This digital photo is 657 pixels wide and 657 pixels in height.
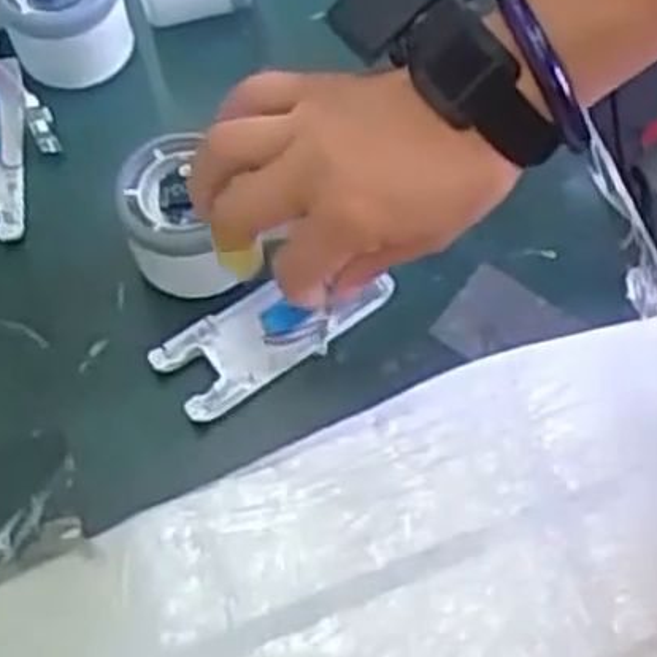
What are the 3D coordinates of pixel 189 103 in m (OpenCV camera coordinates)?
(-0.072, -0.116, 0.609)

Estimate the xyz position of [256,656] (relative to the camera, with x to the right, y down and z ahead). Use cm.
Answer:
(-2.6, 12.1, 45.5)

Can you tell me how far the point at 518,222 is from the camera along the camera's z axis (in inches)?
21.41

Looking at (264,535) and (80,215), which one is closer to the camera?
(264,535)

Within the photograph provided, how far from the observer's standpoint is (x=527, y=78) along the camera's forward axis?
1.398 ft

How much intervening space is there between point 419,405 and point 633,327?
0.333ft

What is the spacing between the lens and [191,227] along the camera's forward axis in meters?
0.498

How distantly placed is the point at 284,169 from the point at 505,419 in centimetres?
13.9

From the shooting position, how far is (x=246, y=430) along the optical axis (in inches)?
19.92

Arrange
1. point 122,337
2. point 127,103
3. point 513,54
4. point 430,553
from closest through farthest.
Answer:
1. point 513,54
2. point 430,553
3. point 122,337
4. point 127,103

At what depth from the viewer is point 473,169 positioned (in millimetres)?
442

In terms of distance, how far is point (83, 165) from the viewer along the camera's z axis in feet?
1.901

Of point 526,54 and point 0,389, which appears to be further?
point 0,389

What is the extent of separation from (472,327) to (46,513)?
7.67 inches

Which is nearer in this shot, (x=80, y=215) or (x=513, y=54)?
(x=513, y=54)

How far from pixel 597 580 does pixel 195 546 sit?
0.516 feet

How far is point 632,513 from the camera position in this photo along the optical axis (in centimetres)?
47.7

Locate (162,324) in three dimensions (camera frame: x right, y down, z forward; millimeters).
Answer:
(-72, -2, 527)

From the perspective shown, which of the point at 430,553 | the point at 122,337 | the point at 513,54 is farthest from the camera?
the point at 122,337

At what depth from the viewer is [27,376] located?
0.532 m

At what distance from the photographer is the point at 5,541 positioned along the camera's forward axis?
49.8 centimetres

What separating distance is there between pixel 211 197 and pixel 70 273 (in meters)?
0.110

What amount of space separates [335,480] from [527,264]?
139 mm
